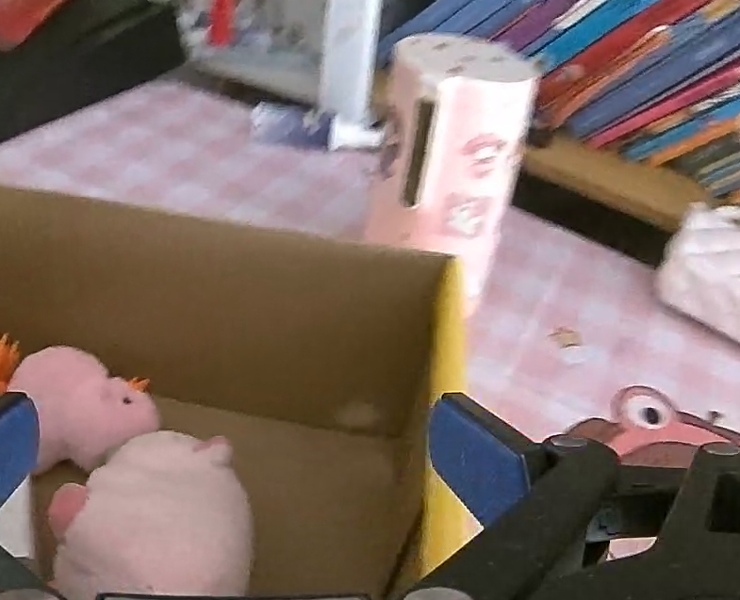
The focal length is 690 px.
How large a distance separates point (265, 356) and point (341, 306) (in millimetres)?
48

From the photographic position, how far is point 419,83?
0.35m

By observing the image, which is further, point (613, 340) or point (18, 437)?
point (613, 340)

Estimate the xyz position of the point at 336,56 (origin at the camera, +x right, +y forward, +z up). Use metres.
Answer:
(-0.025, 0.579, 0.208)

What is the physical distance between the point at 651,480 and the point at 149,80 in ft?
2.26

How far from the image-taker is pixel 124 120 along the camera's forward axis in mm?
592

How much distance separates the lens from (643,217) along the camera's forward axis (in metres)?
0.54

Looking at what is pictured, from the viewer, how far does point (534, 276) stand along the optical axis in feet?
1.63

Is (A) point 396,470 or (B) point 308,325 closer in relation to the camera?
(B) point 308,325

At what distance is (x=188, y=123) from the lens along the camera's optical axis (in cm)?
60.3

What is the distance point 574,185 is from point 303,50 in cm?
36.6

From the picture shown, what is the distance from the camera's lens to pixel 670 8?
0.51 m

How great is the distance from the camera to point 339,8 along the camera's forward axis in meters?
0.55

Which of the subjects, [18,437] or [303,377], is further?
[303,377]

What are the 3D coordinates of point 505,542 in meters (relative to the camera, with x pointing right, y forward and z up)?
(0.015, 0.073, -0.026)

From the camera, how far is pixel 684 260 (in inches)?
17.80

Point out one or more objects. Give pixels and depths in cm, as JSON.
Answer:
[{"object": "white quilted purse", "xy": [735, 282], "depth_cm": 43.8}]

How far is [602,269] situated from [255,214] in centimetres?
26.4
